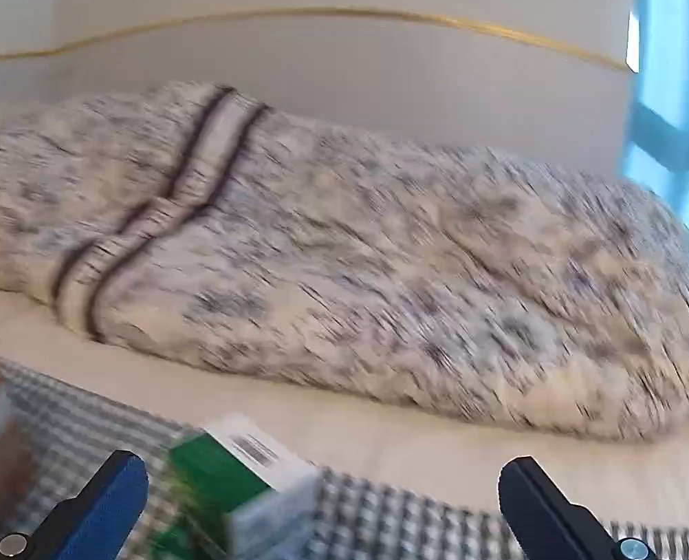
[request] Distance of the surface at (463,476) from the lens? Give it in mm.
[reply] 366 mm
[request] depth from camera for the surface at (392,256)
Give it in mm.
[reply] 661 mm
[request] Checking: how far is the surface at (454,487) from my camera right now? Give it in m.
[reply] 0.352 m
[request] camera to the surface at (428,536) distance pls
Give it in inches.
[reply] 11.6 in
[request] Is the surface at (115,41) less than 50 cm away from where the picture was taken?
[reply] no
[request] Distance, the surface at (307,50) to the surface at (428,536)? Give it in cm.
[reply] 121.1 cm
